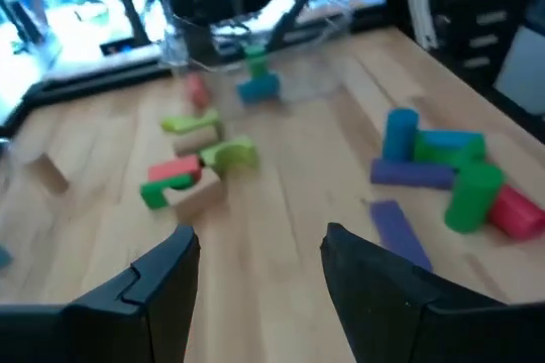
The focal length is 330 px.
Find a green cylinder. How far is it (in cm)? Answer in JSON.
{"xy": [480, 177], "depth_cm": 25.2}
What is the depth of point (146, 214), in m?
0.385
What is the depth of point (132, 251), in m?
0.349
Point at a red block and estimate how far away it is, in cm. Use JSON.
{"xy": [184, 165], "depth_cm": 38.5}
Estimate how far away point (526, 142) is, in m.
0.343
